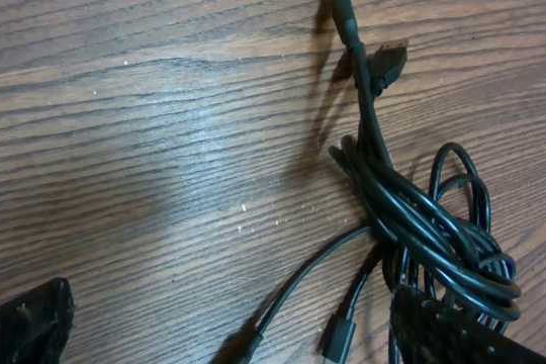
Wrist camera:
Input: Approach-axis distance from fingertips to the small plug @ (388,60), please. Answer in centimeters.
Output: 11.3 centimeters
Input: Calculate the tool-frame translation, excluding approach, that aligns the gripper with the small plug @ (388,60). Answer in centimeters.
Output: 8.0 centimeters right / 5.4 centimeters up
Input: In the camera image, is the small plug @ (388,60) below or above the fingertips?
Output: above
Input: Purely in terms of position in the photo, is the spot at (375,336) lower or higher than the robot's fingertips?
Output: lower
